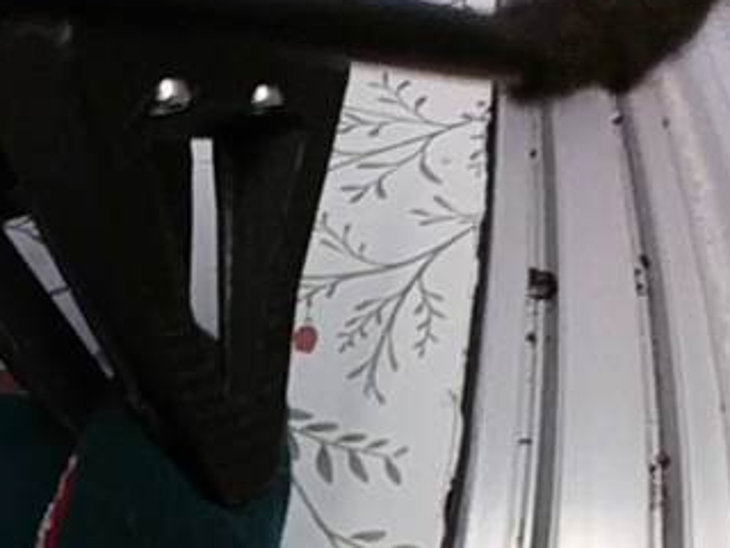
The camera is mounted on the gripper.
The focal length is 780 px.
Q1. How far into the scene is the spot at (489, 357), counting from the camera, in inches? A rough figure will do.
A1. 7 inches.

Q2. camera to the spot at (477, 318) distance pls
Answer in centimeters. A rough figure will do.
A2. 19 centimeters.

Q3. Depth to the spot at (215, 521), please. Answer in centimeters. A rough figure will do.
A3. 11 centimeters.

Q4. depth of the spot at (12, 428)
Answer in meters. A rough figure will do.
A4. 0.14 meters.

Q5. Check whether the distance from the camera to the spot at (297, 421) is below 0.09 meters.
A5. No.

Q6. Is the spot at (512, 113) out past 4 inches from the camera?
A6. Yes.

